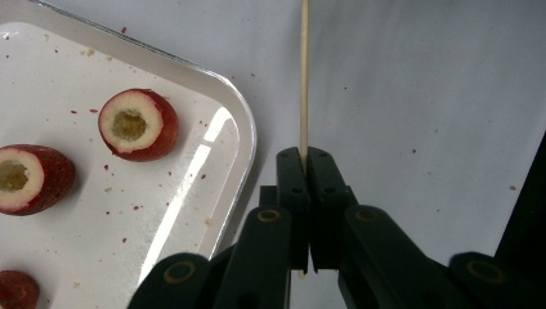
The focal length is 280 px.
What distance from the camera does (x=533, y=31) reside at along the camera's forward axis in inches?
5.31

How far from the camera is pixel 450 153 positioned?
135 mm

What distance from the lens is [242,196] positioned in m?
0.135

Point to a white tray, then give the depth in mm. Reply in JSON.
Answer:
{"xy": [241, 121], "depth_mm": 126}

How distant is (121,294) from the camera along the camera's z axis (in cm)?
13.1

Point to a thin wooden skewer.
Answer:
(304, 77)

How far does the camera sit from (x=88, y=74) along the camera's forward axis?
0.429 feet

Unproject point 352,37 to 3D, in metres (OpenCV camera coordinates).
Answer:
(0.038, -0.057, 0.135)

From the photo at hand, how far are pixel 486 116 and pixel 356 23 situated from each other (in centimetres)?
7.8

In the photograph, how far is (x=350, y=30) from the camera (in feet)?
0.443

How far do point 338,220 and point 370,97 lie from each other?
0.267 feet

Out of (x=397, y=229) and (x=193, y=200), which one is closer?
(x=397, y=229)

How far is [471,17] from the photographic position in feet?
0.443

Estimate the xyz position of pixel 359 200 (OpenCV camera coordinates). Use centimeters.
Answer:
(4.2, 2.2, 13.5)

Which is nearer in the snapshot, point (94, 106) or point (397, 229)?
point (397, 229)

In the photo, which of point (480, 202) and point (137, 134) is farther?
point (480, 202)

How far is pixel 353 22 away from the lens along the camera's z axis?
0.135 meters

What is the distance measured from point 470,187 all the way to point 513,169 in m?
0.023

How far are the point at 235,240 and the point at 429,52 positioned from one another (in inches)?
5.17
